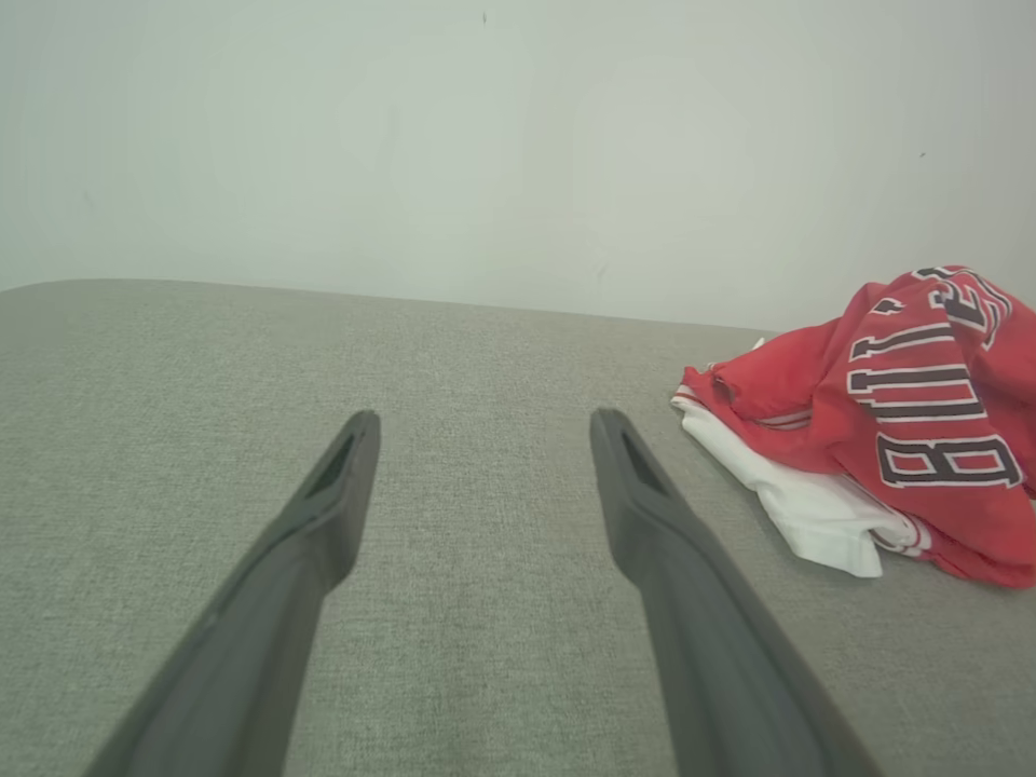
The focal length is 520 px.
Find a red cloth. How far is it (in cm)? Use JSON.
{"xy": [955, 406], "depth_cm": 22.7}
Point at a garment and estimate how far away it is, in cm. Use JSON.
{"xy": [826, 514], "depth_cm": 25.3}
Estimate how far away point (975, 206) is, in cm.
68.2
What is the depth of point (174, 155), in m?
0.557
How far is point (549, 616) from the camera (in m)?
0.214
